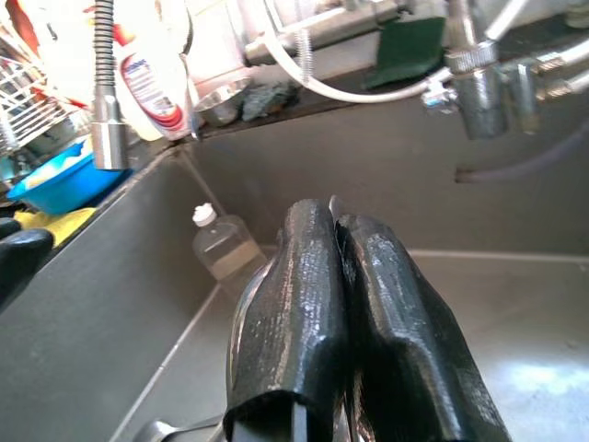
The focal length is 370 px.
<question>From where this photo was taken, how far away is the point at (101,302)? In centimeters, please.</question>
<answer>45.6 cm</answer>
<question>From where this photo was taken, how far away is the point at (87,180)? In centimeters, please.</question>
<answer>47.5 cm</answer>
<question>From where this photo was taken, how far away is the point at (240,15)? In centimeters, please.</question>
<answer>40.2 cm</answer>
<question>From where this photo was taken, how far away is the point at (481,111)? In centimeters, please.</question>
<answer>20.3 cm</answer>
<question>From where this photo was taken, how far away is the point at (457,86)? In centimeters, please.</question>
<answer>20.5 cm</answer>
